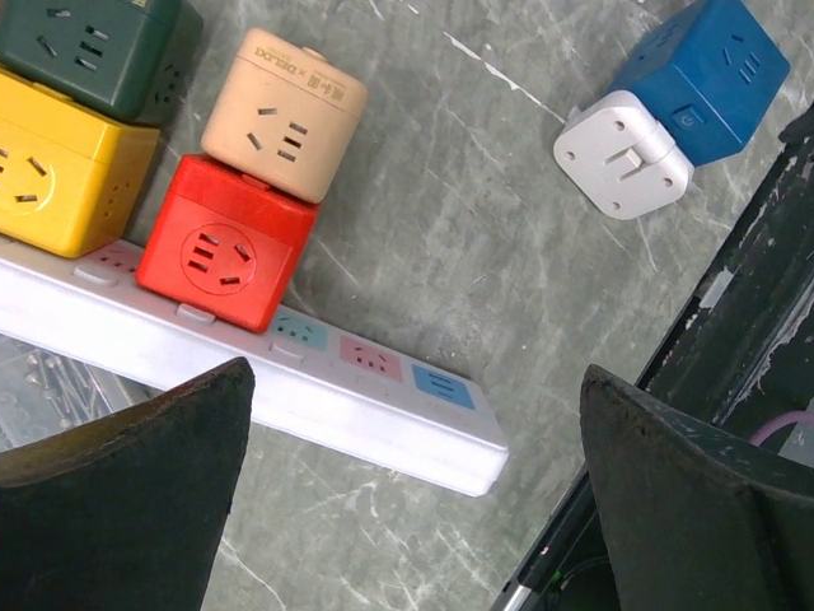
From the fingertips, how far forward (along the gripper axis) is the white power strip at pixel (355, 397)? Reply in plain English. For the fingertips to be even with the white power strip at pixel (355, 397), the arm must advance 4.1 cm.
Within 2.6 cm, is the end effector aimed at the plug at pixel (280, 127)? No
Which way, and how far, should the hand shift sideways to be centered on the white power strip at pixel (355, 397)? Reply in plain English. The side-to-side move that centers the gripper on the white power strip at pixel (355, 397) is 3.1 cm to the left.
How far forward, along the gripper's axis, is the plug at pixel (280, 127) from the tips of the jaws? Reply in plain English. To be level with the plug at pixel (280, 127), the gripper must still advance 12.7 cm.
